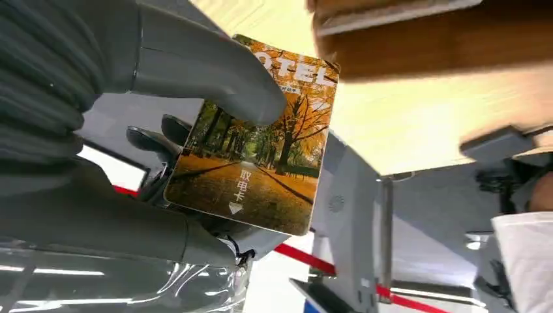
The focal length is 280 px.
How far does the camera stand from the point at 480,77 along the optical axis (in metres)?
0.300

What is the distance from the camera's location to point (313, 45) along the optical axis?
30.2cm

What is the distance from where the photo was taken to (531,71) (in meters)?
0.284
